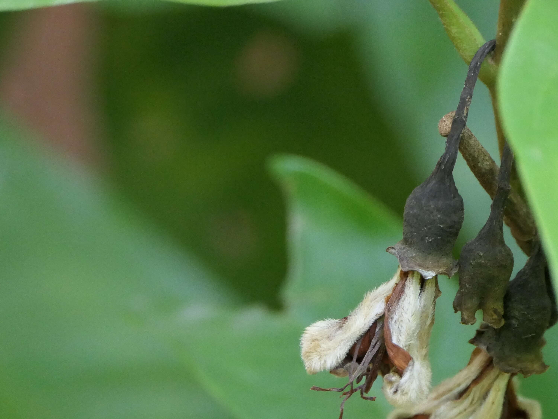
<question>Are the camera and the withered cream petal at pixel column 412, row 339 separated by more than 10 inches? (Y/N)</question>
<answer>N</answer>
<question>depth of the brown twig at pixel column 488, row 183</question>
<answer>8.4 inches</answer>
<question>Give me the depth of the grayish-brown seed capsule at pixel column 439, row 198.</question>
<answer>8.1 inches</answer>
